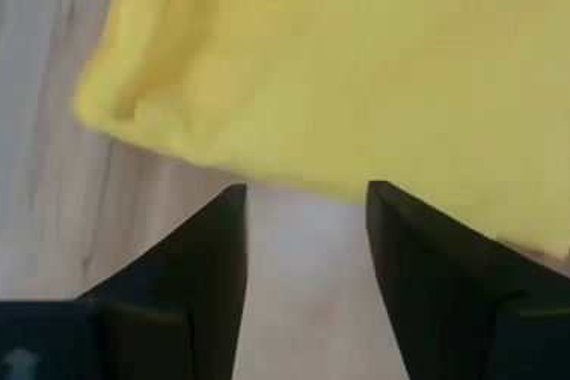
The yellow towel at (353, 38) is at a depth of 19.2 centimetres.
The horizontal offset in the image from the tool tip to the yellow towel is 2.7 centimetres to the right.
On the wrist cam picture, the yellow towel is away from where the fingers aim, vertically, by 2.0 centimetres up.
